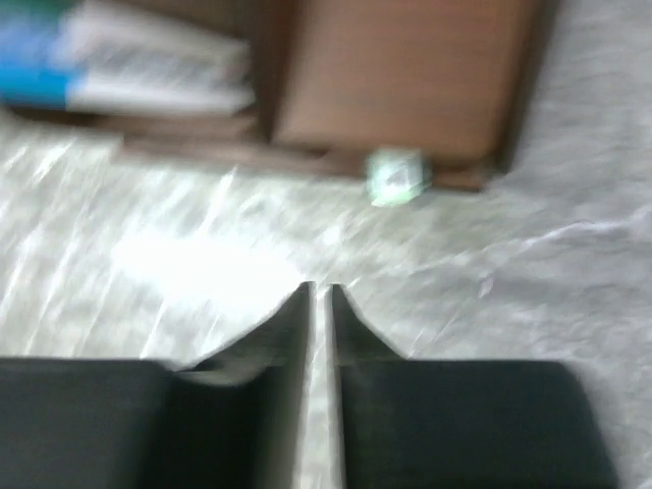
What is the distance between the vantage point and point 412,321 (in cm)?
22.6

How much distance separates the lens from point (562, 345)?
21.4cm

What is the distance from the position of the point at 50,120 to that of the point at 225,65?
0.258 ft

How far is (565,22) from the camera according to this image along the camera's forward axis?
0.188 metres

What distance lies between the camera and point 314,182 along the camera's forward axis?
0.727ft

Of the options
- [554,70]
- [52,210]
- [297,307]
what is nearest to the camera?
[297,307]

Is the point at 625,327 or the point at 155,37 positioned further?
the point at 625,327

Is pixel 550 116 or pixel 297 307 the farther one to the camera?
pixel 550 116

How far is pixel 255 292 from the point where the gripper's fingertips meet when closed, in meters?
0.100

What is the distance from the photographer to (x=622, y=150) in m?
0.193

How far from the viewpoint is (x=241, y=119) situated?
167 millimetres

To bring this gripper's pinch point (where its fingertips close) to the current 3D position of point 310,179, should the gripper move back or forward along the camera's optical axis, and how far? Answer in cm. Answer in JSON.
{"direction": "forward", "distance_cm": 7.3}

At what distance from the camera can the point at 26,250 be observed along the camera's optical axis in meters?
0.264

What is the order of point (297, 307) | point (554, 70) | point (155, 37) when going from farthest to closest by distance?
point (554, 70) → point (155, 37) → point (297, 307)

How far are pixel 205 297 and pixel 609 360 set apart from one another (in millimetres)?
231

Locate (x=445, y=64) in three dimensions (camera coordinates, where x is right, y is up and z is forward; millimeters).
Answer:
(34, 53, 119)

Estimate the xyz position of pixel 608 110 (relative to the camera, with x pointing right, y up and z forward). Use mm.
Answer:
(133, 63, 191)

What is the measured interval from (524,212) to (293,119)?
0.137 meters

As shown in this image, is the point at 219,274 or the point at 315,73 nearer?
the point at 315,73

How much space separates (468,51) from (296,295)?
90mm

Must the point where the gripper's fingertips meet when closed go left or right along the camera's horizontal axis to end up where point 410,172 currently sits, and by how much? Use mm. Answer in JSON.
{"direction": "right", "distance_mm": 40}

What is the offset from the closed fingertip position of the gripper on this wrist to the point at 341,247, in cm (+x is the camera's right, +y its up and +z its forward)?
(1.0, 1.6, 7.6)

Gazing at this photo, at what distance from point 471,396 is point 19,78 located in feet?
0.567

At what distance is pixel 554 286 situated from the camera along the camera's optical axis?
20.9 centimetres

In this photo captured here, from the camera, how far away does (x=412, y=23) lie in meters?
0.119

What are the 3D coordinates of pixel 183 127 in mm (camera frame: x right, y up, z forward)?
(-64, 49, 170)
